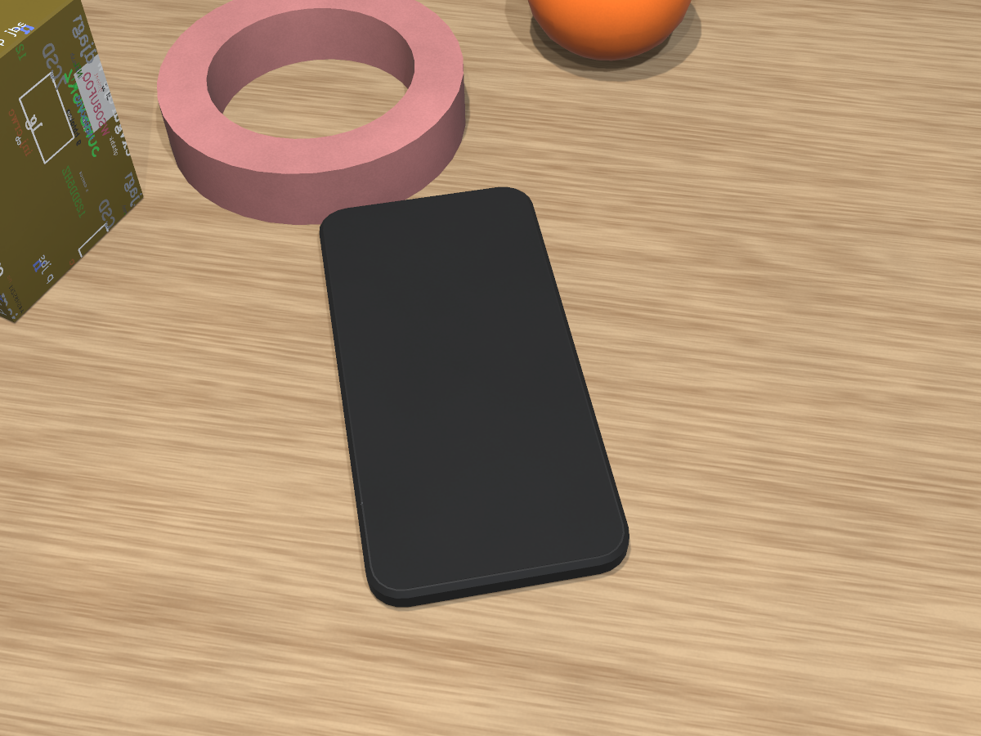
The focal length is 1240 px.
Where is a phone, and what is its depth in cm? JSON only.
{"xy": [464, 401], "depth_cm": 37.5}
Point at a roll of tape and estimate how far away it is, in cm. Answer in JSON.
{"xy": [318, 164], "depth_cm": 42.0}
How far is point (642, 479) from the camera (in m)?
0.366
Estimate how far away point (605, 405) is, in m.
0.384
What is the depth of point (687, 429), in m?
0.377
